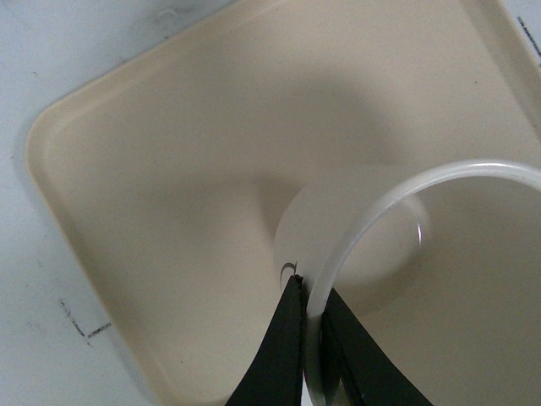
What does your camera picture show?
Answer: It shows dark gripper fingers on the rim of a white cup over a beige tray on a pale, marked surface.
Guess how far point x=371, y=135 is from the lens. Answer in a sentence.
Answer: Seen from the camera, point x=371, y=135 lies at a depth of 0.210 m.
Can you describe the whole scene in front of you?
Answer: A white cup is held at its rim between two dark gripper fingers at the bottom of the view. Behind it is a shallow beige tray with rounded corners, resting on a pale surface. A few dark marks are drawn on that surface near the tray.
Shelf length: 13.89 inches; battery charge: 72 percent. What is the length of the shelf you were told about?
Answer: 13.89 inches
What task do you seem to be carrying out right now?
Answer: I seem to be gripping a white cup by its rim, either to pick it up from the tray or to put it down there.
